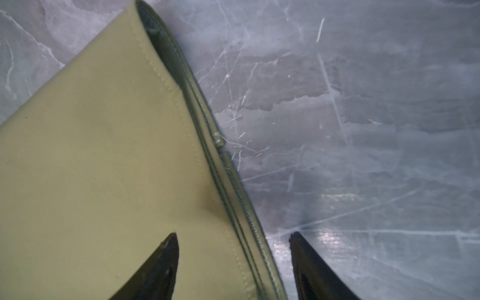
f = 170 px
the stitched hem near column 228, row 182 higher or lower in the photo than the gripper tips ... higher
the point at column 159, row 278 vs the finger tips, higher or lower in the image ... lower
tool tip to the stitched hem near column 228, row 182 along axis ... 3 cm
